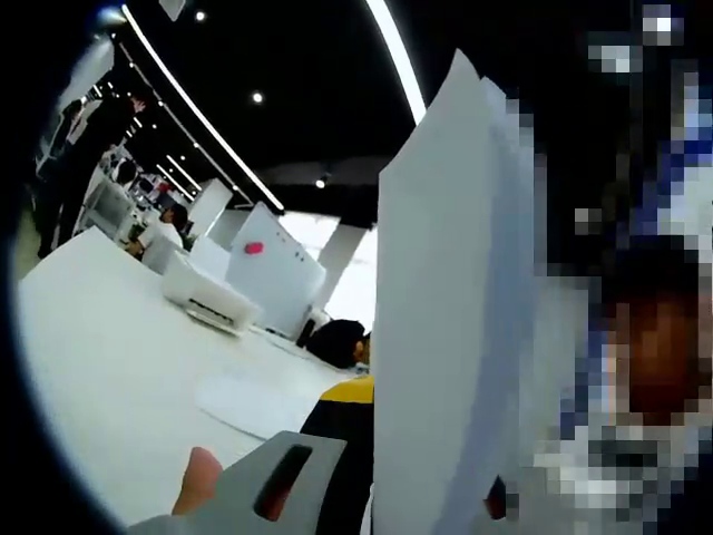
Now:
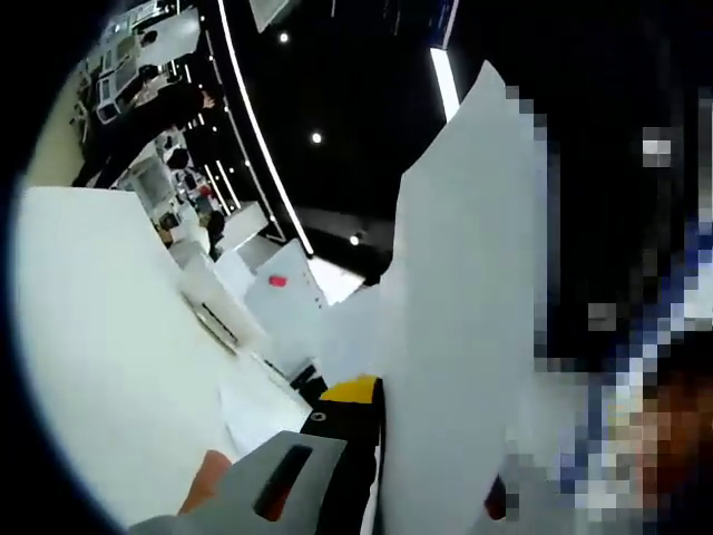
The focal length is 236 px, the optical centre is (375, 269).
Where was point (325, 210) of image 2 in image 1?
[286, 164]
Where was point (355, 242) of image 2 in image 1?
[322, 185]
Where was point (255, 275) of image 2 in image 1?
[231, 251]
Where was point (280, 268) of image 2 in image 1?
[252, 235]
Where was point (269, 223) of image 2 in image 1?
[233, 194]
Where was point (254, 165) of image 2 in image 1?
[203, 145]
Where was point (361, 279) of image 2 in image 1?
[337, 219]
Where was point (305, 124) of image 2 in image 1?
[243, 88]
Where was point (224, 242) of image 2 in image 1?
[195, 228]
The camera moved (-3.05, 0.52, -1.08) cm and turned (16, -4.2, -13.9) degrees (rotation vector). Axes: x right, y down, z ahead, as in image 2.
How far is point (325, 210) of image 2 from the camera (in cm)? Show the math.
In image 1: (286, 164)
Lens distortion: too large to triangulate
Depth by eye: about 366.1 cm
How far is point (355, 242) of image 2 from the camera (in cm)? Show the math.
In image 1: (322, 185)
Lens distortion: small
Without the rotation = (322, 185) rotated by (-16, 4.2, 13.9) degrees = (355, 247)
Disparity in y = 247 - 242 = 5 px, too small to triangulate
Depth by eye: about 342.1 cm
